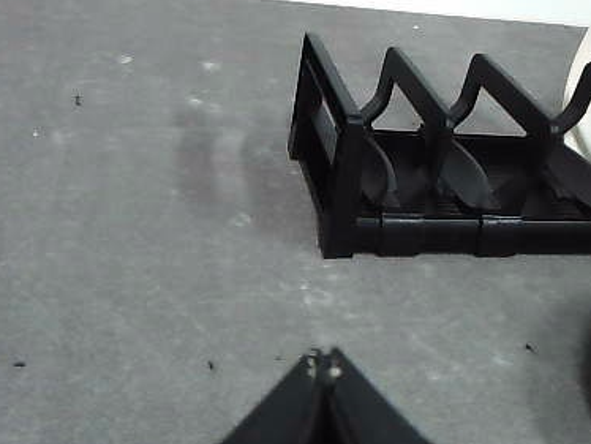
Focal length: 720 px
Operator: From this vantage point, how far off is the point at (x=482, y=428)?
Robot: 28.1 centimetres
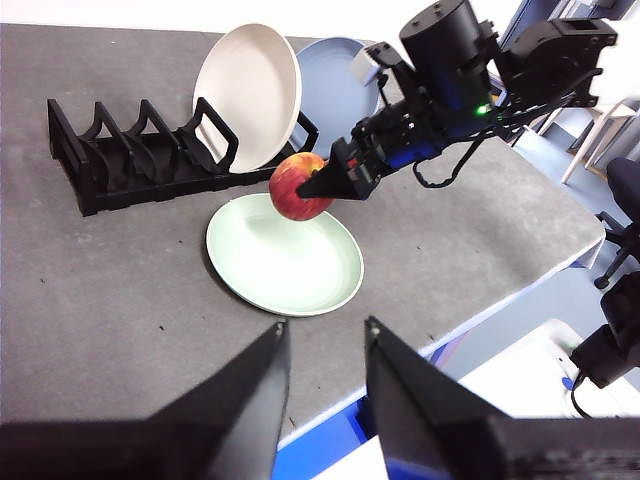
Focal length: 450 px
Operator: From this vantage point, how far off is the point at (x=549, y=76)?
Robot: 39.3 centimetres
